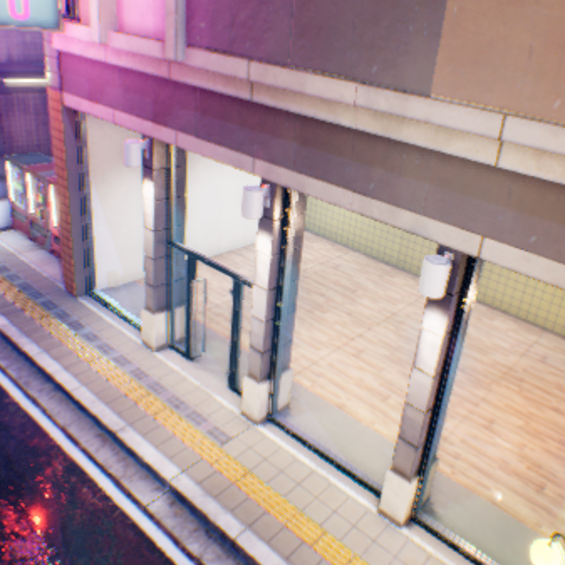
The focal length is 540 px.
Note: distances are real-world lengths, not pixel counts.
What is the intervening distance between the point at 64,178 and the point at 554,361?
11.3m

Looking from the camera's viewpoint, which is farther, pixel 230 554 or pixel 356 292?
pixel 356 292

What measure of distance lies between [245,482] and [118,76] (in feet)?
22.7

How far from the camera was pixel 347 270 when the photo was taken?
15046 mm

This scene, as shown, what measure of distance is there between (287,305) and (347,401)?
2495 mm

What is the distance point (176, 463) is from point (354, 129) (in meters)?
5.62

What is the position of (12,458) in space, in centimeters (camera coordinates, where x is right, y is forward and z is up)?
(-397, 880, -260)

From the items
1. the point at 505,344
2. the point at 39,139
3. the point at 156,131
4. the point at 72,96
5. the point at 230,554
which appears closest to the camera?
the point at 230,554

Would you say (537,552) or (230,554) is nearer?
(537,552)

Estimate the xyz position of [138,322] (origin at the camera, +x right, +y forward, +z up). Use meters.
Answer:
(-2.95, 11.81, -0.79)

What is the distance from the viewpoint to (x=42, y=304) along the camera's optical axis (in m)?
12.4

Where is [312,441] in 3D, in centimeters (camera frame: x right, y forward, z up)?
(55, 896, -257)

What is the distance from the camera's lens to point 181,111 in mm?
8392

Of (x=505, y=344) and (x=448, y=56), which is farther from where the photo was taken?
(x=505, y=344)

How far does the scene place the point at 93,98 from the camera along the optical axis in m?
10.0

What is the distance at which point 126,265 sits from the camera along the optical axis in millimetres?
13337

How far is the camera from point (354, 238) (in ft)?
53.2

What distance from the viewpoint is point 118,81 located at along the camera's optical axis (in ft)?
30.6

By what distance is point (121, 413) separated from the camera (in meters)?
9.46

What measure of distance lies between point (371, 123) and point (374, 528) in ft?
18.1

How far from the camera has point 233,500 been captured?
7.99 metres

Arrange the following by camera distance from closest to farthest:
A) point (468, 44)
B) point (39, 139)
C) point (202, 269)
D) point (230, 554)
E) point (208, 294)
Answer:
point (468, 44) < point (230, 554) < point (208, 294) < point (202, 269) < point (39, 139)

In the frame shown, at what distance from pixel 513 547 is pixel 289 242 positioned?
5352 mm
